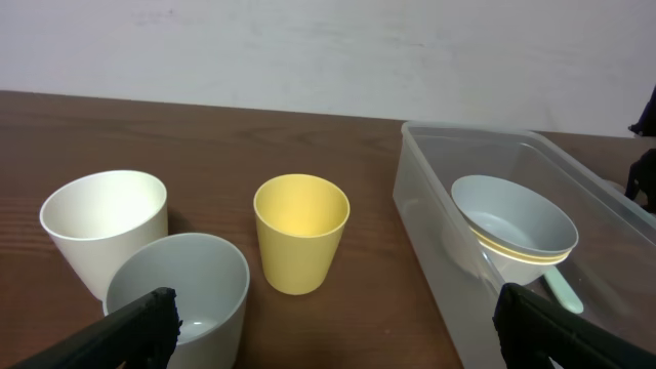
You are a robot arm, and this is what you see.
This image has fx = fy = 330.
If the white cup near (104, 213) and the yellow cup near (301, 205) swapped places, which one would move rightward in the picture, the yellow cup near (301, 205) or the white cup near (104, 213)? Answer: the white cup
If this photo were flipped horizontally, which side of the white cup near (104, 213) would the yellow cup near (301, 205) appear on, right or left? Answer: left
To put the container near (607, 270) dead centre, is aiming the camera a bit more to the right the correct fix? Answer: yes
